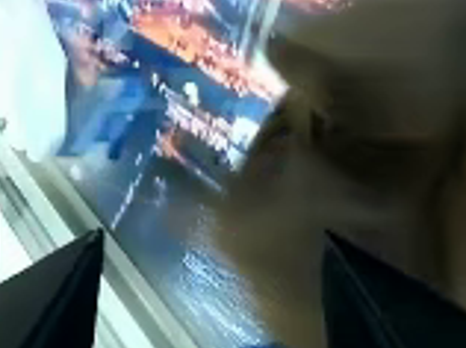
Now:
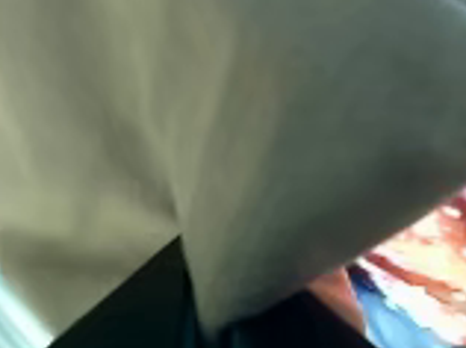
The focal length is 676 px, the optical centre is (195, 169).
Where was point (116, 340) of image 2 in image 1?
on the gripper
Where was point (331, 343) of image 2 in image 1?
on the gripper
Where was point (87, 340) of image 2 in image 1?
on the gripper
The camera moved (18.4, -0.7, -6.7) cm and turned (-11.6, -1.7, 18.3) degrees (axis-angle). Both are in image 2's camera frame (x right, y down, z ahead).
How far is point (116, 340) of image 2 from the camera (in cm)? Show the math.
In image 1: it moves with the camera, so can't triangulate
Depth ≈ 10.8 cm
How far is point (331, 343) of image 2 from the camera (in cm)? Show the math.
In image 1: it moves with the camera, so can't triangulate
Depth ≈ 10.8 cm
